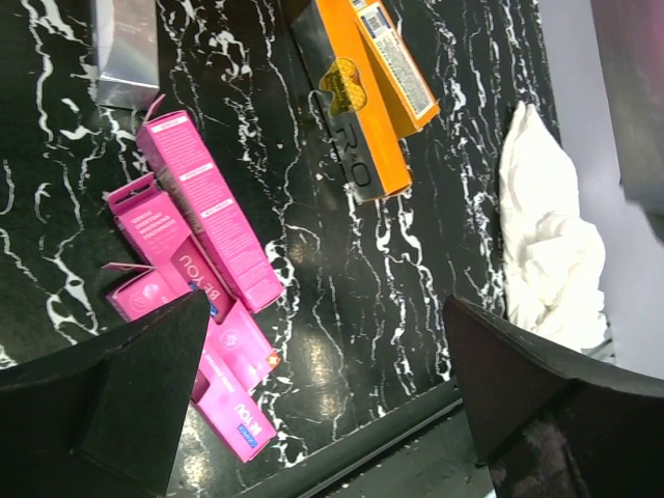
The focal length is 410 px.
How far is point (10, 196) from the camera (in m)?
0.264
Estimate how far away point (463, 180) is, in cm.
52.5
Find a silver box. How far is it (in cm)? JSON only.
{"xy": [126, 23], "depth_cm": 26.8}
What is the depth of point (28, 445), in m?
0.061
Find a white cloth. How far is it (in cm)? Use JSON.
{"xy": [554, 253], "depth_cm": 54.7}
